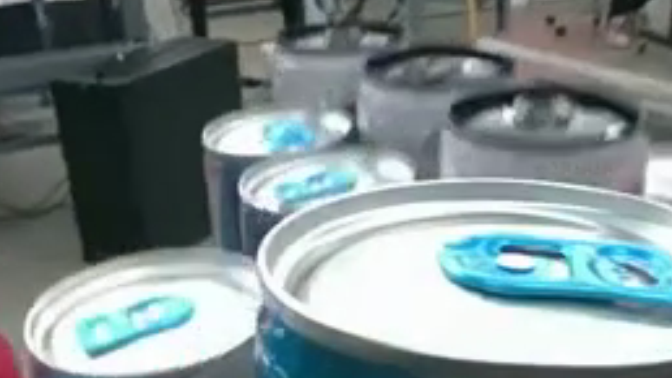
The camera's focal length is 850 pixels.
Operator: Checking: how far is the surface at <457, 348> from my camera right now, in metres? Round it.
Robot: ~0.07 m
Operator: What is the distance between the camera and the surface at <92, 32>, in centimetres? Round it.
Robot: ~313 cm
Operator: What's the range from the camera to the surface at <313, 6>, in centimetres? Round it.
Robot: ~362 cm
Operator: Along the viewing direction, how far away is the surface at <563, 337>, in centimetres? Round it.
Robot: ~7 cm
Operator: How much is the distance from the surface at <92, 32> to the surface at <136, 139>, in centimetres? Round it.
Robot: ~94 cm
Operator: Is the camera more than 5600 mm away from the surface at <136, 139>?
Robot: nope
